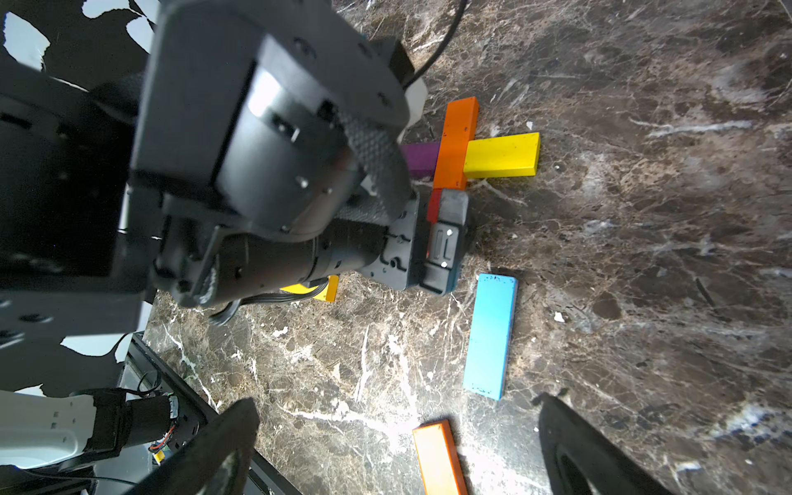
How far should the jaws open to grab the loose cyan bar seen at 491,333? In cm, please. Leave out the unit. 2.9
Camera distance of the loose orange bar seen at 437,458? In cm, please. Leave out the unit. 21.8
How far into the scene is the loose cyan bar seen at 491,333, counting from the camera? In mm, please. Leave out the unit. 216
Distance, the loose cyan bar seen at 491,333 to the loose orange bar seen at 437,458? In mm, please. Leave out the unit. 101
